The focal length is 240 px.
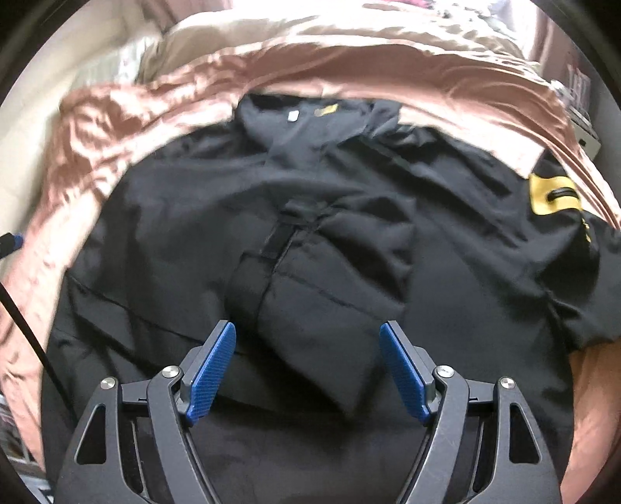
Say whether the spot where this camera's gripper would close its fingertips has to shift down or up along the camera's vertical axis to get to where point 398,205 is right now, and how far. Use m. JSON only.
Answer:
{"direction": "up", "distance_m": 0.089}

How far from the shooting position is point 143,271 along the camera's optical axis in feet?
0.74

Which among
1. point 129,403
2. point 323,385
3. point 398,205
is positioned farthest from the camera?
point 398,205

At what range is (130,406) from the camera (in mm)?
58

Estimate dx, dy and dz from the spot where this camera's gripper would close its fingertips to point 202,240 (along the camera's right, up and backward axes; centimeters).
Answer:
(-11.1, 5.7, -11.2)

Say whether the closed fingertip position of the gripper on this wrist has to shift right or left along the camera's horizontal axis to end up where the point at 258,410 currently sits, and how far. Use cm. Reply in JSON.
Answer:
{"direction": "left", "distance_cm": 3.9}

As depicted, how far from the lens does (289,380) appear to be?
0.549 ft

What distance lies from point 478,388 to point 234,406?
0.566 feet

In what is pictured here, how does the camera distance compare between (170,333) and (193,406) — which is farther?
(170,333)

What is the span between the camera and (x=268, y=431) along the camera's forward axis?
15.7 cm

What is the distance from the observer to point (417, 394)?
0.07 m

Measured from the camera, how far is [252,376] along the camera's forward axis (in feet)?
0.56

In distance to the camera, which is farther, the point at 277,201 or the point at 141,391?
the point at 277,201

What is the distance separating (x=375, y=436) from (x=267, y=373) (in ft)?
0.33

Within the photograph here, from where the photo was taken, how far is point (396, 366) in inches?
3.71

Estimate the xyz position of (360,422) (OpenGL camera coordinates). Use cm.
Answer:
(4.2, -12.5, -15.4)

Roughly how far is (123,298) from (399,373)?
277 mm

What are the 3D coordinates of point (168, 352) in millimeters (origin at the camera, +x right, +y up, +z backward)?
(-127, -85, -187)

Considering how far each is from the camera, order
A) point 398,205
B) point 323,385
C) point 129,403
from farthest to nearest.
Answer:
1. point 398,205
2. point 323,385
3. point 129,403

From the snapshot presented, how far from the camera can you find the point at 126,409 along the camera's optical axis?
0.189 feet

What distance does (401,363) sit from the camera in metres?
0.09

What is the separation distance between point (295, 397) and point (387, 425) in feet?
0.25

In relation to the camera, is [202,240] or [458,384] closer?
[458,384]

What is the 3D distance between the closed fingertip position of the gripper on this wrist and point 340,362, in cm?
5.8

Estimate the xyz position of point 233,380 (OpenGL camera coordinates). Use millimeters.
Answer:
(-58, -96, -171)

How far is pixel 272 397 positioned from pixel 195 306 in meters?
0.11

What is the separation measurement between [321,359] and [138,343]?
0.18 metres
